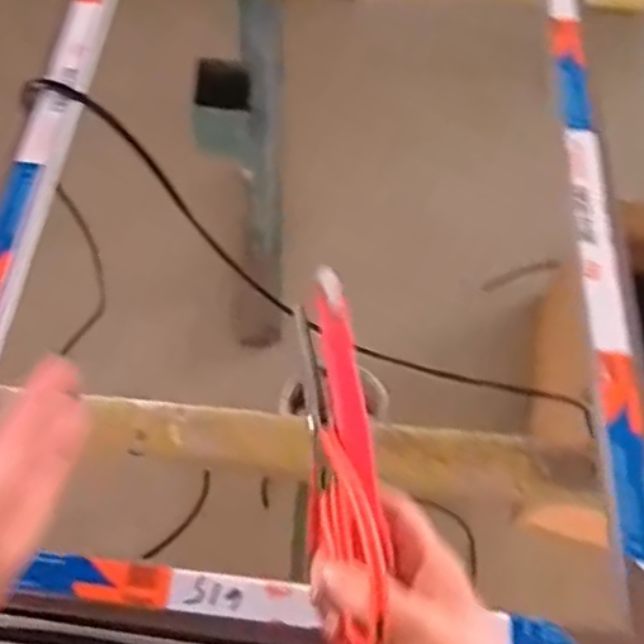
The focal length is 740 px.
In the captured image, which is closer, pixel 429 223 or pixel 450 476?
pixel 450 476

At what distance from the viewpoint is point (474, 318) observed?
5.849 ft

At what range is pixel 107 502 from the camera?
4.838 feet

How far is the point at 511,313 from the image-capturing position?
1.74 metres

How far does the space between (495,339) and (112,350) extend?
0.86 m

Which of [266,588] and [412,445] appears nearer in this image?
[266,588]

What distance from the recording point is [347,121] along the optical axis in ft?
5.81

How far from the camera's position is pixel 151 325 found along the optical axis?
162.0cm

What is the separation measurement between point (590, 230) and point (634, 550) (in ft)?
0.86

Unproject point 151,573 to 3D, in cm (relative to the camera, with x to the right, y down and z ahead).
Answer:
(-12.2, 17.4, 53.7)

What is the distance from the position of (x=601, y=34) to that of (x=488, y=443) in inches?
68.90

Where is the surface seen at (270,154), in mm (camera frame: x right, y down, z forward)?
(-96, -310, 1326)

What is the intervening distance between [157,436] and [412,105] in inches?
50.65

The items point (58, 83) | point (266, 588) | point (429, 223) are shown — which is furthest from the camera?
point (429, 223)

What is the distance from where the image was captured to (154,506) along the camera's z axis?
4.798 feet

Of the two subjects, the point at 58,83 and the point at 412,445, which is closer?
the point at 412,445

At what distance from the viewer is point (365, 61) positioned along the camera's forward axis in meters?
1.70

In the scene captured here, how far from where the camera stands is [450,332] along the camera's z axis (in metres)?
1.81

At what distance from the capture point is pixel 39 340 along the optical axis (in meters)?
1.50

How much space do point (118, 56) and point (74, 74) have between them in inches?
29.22

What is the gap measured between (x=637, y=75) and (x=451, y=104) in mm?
659

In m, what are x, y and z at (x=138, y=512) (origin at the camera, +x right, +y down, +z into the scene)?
(-0.359, 0.362, 1.458)

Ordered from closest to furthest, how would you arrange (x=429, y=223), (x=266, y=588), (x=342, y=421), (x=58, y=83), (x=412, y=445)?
(x=342, y=421) → (x=266, y=588) → (x=412, y=445) → (x=58, y=83) → (x=429, y=223)
